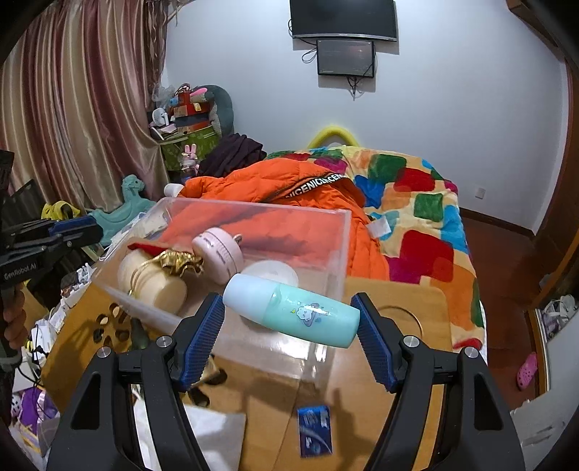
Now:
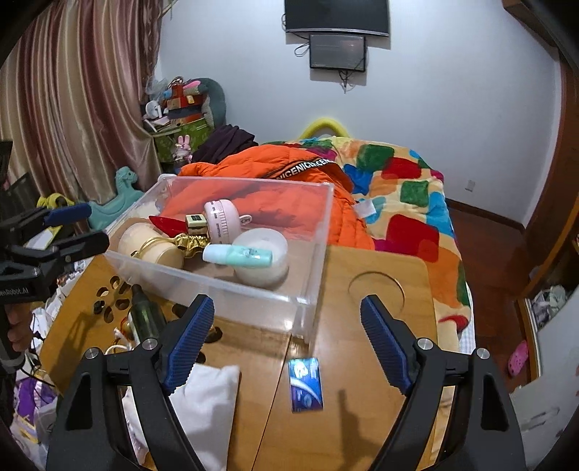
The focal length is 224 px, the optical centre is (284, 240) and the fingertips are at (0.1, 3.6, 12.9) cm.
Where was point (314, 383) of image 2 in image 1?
[324, 431]
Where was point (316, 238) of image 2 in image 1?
[329, 268]
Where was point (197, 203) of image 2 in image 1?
[199, 223]
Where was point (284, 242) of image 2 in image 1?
[294, 276]
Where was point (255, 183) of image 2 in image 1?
[261, 207]
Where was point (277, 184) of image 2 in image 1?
[286, 208]
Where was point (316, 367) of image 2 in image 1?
[326, 415]
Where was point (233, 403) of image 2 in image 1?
[239, 450]
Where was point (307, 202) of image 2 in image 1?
[319, 226]
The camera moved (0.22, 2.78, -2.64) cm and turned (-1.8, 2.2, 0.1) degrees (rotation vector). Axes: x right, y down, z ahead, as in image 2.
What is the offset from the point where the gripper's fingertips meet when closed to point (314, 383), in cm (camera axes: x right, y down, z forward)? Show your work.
Match in image 1: (324, 431)
Lens distortion: too large to triangulate
Estimated depth ≈ 16.4 cm
Right of the camera ≈ 2.6 cm
Down from the camera ≈ 12.3 cm
From the fingertips = (right, down, depth) - fingertips = (2.6, 12.3, 16.4) - (0.1, 3.6, 12.9) = (2.5, 8.7, 3.5) cm
Would closing now pinch that exact spot? no
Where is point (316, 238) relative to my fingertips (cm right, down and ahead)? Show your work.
Match in image 1: (329, 268)
Lens distortion: small
Without the rotation = (329, 268) rotated by (1.8, -2.2, -0.1) degrees = (320, 261)
Disparity in y = 261 - 238 = 23 px
Pixels from centre = 261 - 240 = 21 px
Depth = (focal length · move down - pixels from centre · move ahead) / disparity = (224 · 2.78 - 21 · (-2.64)) / 23 = (622.72 - (-55.44)) / 23 = 678.16 / 23 = 29.5 cm
Right of the camera = (x - centre x) · depth / focal length = (316 - 284) · 29.5 / 224 = 4.2 cm
Down from the camera = (y - centre y) · depth / focal length = (238 - 240) · 29.5 / 224 = -0.3 cm
From the fingertips = (right, down, depth) - fingertips = (4.2, -0.3, 29.5) - (0.1, 3.6, 12.9) = (4.1, -3.9, 16.6) cm
Would closing now pinch that exact spot? no
